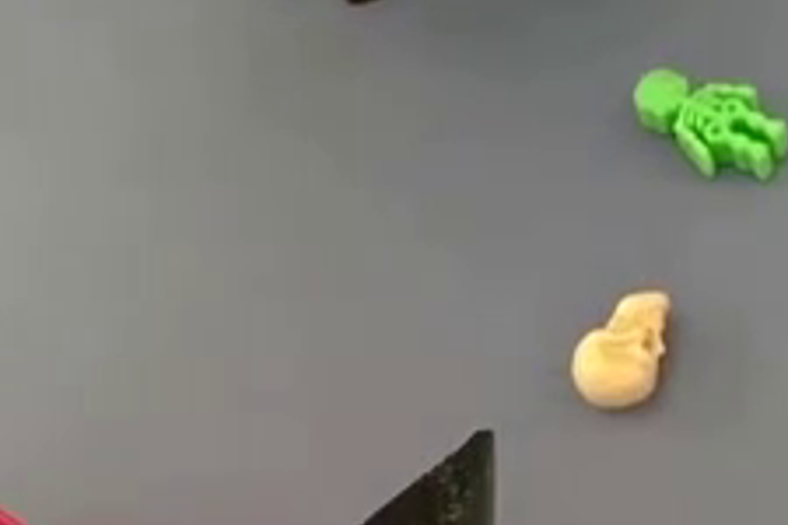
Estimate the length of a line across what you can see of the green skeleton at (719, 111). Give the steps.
Real size ≈ 1.9 cm
Edge pixels: (684, 154), (742, 84)
Apparent size = √((742 − 684)² + (154 − 84)²) = 91 px
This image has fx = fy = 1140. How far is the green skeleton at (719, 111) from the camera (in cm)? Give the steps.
Distance = focal length × real size / apparent size = 1140 × 1.9 / 91 = 23.8 cm
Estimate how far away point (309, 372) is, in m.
0.249
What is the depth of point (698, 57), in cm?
25.5
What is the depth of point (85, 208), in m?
0.298
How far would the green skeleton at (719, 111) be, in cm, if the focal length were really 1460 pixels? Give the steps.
Distance = focal length × real size / apparent size = 1460 × 1.9 / 91 = 30.5 cm
